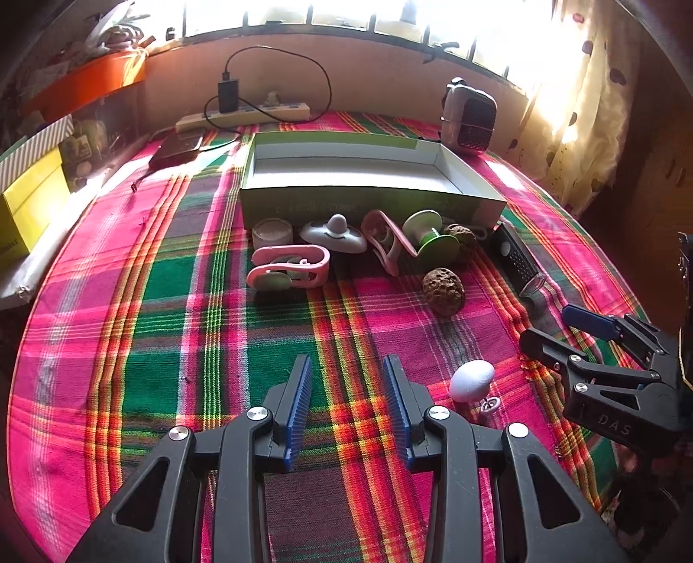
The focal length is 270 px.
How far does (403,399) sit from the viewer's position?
8.5 centimetres

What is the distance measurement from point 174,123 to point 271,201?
533 mm

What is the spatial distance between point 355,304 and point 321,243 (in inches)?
1.72

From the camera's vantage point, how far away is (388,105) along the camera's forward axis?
0.53m

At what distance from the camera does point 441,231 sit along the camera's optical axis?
19.3cm

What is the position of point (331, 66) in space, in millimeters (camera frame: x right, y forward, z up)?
(-34, 432, 505)

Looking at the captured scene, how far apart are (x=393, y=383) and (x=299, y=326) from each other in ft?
0.22

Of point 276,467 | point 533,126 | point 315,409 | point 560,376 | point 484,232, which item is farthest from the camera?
point 533,126

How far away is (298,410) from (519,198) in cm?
42.1

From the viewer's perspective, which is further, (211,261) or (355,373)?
(211,261)

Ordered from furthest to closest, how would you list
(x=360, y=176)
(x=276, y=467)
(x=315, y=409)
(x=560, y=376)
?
(x=360, y=176)
(x=560, y=376)
(x=315, y=409)
(x=276, y=467)

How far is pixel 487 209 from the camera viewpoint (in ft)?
0.73

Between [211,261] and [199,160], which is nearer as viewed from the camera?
[211,261]

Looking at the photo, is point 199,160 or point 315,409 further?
point 199,160

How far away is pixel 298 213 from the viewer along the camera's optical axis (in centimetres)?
18.8

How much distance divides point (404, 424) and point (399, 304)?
9.8 centimetres

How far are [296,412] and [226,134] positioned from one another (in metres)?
0.45

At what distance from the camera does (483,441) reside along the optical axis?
66mm

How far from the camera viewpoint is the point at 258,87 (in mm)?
431

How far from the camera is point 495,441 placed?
0.213 feet

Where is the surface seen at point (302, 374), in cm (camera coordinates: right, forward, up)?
(-1.8, 10.2, -3.2)

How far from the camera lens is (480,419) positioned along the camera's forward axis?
0.12 m

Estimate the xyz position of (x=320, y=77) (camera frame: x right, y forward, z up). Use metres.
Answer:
(-0.058, 0.448, 0.483)
